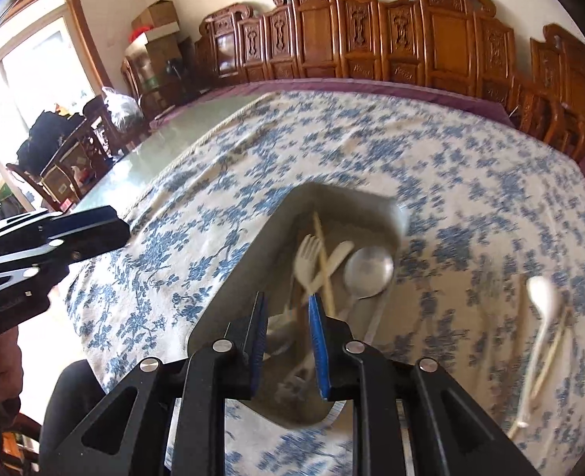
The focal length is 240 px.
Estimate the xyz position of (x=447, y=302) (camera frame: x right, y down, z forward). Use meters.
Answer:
(0.148, 0.060, 0.189)

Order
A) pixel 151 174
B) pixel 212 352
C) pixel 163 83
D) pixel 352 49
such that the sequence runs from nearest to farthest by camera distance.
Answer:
pixel 212 352 → pixel 151 174 → pixel 352 49 → pixel 163 83

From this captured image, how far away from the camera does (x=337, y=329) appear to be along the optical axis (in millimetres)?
90

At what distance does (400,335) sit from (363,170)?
0.769 feet

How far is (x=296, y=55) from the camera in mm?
1101

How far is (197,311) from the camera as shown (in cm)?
23.2

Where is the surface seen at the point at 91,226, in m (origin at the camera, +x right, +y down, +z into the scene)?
(-0.112, -0.007, 0.100)

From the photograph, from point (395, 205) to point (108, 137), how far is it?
177.8cm

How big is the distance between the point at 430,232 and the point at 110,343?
417mm

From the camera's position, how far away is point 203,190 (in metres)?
0.382

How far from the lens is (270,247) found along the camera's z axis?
23.3cm

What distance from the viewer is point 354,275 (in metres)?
0.214

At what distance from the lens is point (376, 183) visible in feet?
1.015

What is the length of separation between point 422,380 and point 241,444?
17.5cm

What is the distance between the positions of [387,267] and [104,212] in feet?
0.775

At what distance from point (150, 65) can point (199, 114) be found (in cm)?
125.3

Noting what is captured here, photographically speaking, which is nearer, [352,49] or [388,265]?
[388,265]

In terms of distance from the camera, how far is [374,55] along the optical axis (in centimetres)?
90.0

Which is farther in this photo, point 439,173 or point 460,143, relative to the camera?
point 460,143

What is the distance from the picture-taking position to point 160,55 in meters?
1.238

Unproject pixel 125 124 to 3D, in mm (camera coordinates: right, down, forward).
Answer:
(-1212, -838, 1304)

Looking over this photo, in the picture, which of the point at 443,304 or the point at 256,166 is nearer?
the point at 443,304

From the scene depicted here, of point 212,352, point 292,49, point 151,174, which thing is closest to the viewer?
point 212,352
